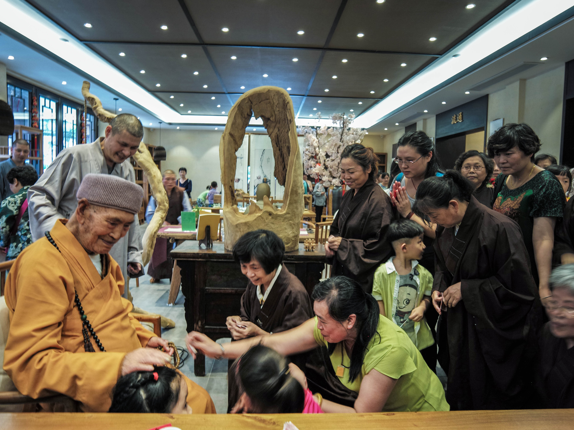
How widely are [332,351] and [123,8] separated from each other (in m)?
4.67

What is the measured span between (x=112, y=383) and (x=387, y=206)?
5.70 ft

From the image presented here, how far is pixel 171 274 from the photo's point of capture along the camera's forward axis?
4.93 meters

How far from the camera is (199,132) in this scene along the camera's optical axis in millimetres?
14963

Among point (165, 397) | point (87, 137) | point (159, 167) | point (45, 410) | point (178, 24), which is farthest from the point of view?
point (159, 167)

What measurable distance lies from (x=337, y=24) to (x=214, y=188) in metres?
6.14

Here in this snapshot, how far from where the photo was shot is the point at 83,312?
1.27 m

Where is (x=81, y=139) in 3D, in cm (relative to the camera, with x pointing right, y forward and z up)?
(-532, 998, 197)

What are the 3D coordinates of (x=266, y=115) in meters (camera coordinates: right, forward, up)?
(-0.14, 2.73, 0.70)

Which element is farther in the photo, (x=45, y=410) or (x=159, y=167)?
(x=159, y=167)

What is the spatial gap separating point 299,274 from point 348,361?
117 cm

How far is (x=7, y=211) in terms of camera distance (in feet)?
8.27

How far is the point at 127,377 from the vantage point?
109 centimetres

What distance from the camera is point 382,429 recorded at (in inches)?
38.9

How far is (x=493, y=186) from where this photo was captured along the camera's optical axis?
235cm

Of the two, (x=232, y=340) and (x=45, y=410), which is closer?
(x=45, y=410)

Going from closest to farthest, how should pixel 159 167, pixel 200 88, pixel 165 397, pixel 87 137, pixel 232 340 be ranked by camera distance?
pixel 165 397 → pixel 232 340 → pixel 200 88 → pixel 87 137 → pixel 159 167

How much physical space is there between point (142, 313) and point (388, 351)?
2.14 metres

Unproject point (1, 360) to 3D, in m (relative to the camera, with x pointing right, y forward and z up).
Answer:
(-0.94, 1.27, -0.48)

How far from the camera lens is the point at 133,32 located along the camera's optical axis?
17.2 feet

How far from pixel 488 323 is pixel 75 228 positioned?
5.31ft

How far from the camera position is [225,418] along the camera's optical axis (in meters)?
1.01

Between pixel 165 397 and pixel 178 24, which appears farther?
pixel 178 24
